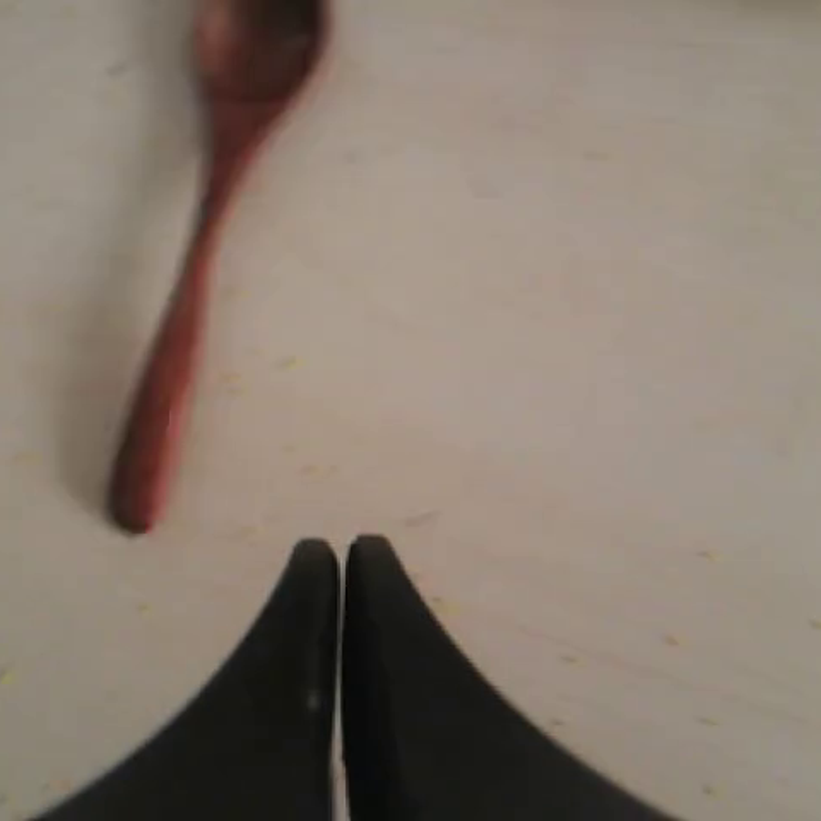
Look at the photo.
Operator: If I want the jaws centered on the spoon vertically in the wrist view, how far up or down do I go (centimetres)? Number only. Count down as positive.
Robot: -8
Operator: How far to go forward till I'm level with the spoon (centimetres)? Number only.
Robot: 17
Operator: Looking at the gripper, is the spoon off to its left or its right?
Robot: left
